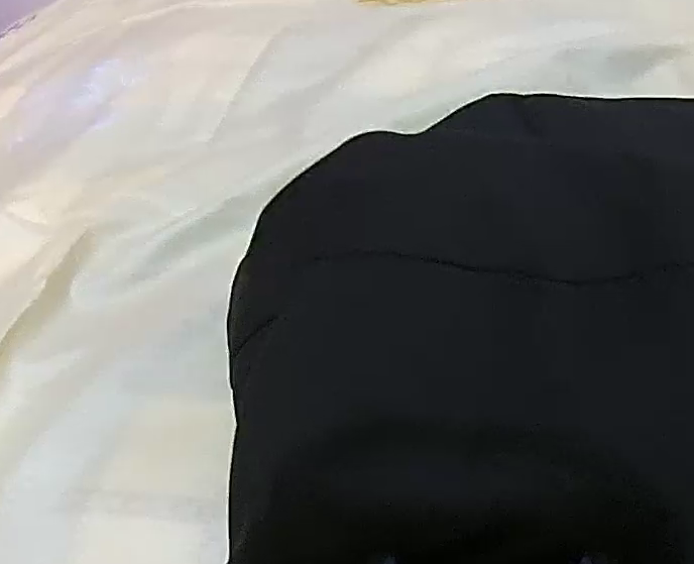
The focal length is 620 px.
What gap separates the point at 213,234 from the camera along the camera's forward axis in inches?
10.02

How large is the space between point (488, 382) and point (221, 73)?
1.049 feet

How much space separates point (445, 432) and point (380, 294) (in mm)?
39

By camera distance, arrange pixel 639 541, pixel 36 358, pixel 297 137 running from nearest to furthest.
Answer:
pixel 639 541 → pixel 36 358 → pixel 297 137

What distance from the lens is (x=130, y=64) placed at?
0.41 metres

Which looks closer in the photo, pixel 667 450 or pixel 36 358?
pixel 667 450

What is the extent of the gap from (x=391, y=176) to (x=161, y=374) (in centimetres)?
9.8

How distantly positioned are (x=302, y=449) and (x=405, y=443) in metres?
0.02

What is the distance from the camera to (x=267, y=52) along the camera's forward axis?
0.39 m

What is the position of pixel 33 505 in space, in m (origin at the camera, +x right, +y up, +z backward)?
(-0.099, -0.061, -0.164)

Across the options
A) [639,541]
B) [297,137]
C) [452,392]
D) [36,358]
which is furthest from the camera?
[297,137]

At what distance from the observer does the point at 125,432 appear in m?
0.18

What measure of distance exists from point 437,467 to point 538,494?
0.061 ft

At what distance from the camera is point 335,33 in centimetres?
39.3

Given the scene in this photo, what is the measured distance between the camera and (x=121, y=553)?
15.1cm

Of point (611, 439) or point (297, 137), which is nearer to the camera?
point (611, 439)

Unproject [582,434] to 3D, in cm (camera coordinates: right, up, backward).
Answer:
(4.4, -2.8, -10.8)

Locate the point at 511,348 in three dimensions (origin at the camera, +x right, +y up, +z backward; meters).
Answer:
(0.034, -0.013, -0.123)

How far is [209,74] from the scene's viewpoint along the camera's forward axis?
0.38 m

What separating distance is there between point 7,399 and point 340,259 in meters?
0.14

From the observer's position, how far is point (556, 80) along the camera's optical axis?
1.049 feet

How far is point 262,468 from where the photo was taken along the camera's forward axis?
0.363 feet

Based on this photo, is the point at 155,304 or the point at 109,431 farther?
the point at 155,304
